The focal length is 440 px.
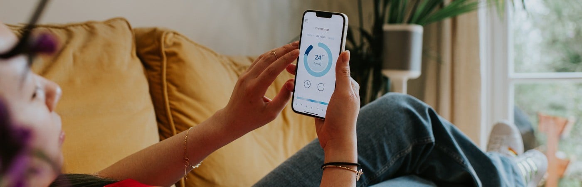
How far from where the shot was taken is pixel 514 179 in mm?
1080

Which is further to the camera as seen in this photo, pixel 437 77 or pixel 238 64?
pixel 437 77

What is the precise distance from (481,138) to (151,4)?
1.56m

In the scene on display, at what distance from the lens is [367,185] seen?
3.00 ft

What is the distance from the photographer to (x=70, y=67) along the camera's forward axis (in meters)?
0.79

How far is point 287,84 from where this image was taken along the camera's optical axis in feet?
2.33

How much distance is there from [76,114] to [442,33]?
1.80 m

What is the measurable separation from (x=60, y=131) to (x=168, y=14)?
53.8 inches

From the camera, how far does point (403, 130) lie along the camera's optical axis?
3.19 ft

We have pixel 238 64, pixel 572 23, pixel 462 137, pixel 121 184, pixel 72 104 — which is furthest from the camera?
pixel 572 23

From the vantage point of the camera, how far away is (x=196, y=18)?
64.1 inches

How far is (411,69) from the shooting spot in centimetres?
182

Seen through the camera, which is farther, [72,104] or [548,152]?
[548,152]

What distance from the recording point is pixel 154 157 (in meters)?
0.72

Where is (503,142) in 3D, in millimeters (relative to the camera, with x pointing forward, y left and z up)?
(1493, -724, -168)

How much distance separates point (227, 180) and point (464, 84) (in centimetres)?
145

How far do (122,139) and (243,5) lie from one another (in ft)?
3.74

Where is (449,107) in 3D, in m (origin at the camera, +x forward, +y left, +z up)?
(2.15, -0.78, -0.07)

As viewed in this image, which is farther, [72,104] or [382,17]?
[382,17]

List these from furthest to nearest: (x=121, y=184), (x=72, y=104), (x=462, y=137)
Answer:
(x=462, y=137) → (x=72, y=104) → (x=121, y=184)

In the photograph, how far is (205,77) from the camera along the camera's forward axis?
1.11m

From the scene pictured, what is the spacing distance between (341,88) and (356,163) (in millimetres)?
105

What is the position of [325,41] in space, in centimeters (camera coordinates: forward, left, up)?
(75, -6, 9)
